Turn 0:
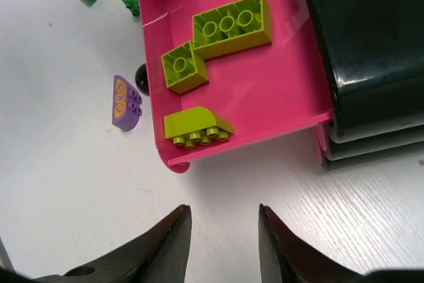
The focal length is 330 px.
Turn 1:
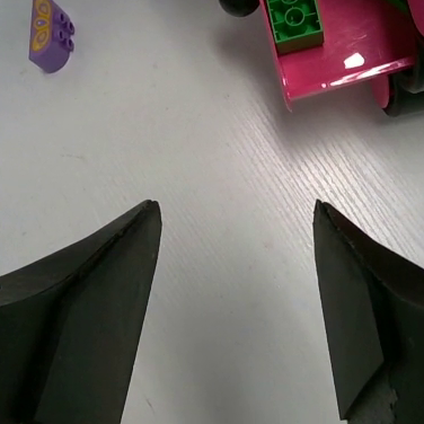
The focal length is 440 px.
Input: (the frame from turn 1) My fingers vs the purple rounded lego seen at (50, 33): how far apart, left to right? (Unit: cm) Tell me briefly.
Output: About 16.6 cm to the left, I think.
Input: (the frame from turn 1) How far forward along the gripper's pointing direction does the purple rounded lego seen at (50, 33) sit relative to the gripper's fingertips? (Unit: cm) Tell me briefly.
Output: Around 23.4 cm forward.
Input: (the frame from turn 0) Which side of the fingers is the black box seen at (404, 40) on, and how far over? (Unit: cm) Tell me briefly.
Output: 10.1 cm to the right or so.
